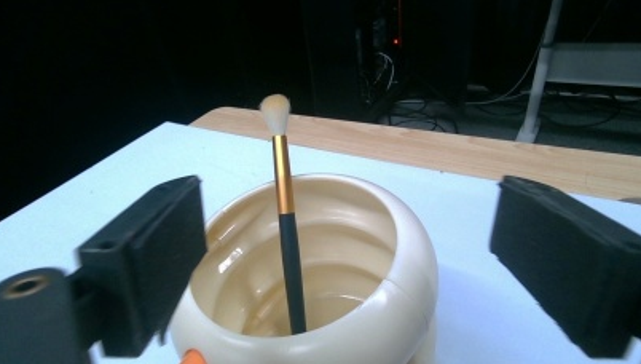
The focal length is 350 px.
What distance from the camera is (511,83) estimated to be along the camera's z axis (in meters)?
1.68

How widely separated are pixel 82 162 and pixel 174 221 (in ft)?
3.75

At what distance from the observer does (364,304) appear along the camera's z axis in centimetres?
10.1

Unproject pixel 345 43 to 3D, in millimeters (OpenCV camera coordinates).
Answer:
(106, -588, 1481)

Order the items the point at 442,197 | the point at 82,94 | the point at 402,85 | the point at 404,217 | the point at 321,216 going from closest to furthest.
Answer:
the point at 404,217
the point at 321,216
the point at 442,197
the point at 82,94
the point at 402,85

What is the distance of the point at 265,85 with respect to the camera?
58.01 inches

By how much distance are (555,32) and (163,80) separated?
1.41m

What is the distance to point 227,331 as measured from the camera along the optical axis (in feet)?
0.34

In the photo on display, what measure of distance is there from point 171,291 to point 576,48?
161.1 centimetres

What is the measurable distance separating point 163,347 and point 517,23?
1.77m

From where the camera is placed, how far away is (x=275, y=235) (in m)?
0.17

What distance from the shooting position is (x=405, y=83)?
6.269ft

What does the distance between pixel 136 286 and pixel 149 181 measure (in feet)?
1.17

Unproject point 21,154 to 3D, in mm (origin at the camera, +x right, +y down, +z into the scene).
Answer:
(-768, -72, 882)

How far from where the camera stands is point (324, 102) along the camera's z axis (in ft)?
4.84

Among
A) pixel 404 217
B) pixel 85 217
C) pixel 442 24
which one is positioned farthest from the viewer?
pixel 442 24

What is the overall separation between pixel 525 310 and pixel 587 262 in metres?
0.15

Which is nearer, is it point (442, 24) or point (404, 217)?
point (404, 217)

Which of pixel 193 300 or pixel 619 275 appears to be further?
pixel 193 300

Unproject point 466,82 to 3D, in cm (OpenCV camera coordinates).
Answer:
(63.2, -43.2, 150.0)

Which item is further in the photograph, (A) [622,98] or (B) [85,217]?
(A) [622,98]

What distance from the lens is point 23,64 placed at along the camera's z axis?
0.85 metres

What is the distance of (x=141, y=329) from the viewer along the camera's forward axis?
64mm
